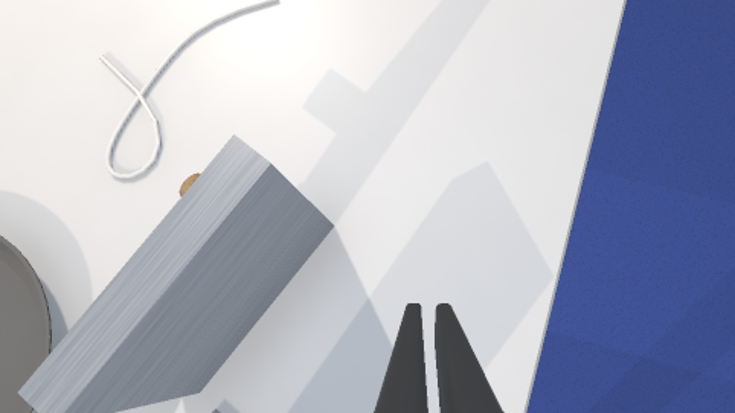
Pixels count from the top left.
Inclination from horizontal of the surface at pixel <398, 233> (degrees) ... 0
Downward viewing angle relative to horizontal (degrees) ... 73
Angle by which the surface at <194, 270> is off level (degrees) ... 89
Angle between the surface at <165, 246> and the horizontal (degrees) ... 0
